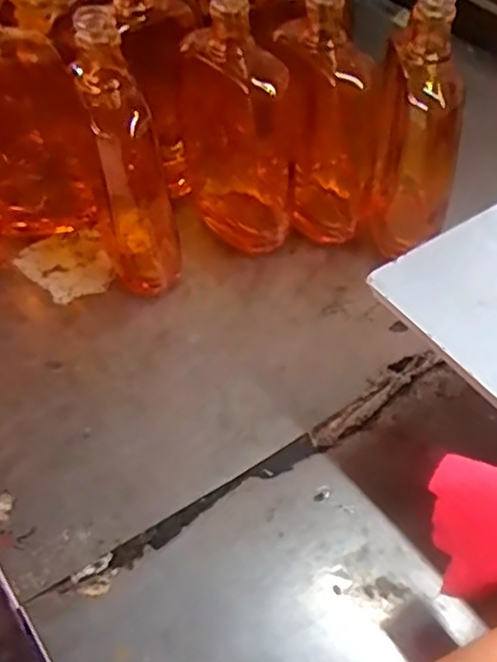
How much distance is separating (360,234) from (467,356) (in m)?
0.25

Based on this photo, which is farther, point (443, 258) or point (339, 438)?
point (339, 438)

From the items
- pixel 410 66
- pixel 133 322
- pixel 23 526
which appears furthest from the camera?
pixel 133 322

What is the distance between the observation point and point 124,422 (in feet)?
1.50

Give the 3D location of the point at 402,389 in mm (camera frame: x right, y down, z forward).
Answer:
(113, 43, 474)

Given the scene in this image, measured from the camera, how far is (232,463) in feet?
1.44

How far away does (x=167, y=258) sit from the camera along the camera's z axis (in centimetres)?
53.3

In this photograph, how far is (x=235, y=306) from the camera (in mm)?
535

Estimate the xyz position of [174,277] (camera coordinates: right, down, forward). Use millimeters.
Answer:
(-59, -42, 544)

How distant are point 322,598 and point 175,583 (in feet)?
0.29

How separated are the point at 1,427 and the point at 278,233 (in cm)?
26.5

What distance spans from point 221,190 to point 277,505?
286 mm

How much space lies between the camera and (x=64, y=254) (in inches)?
23.14

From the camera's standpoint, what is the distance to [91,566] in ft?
1.29

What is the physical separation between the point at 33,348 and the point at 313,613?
0.941ft

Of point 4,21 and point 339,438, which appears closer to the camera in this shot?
point 339,438

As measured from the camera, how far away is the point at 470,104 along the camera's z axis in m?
0.69

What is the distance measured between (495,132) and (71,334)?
0.47 metres

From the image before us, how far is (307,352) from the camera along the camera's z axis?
50.2cm

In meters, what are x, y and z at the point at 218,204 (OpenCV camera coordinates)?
(-0.024, -0.106, 0.575)

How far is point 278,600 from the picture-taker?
372 mm

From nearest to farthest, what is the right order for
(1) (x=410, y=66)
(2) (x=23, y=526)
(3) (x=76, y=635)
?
(3) (x=76, y=635), (2) (x=23, y=526), (1) (x=410, y=66)

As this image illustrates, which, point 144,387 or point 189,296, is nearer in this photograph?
point 144,387
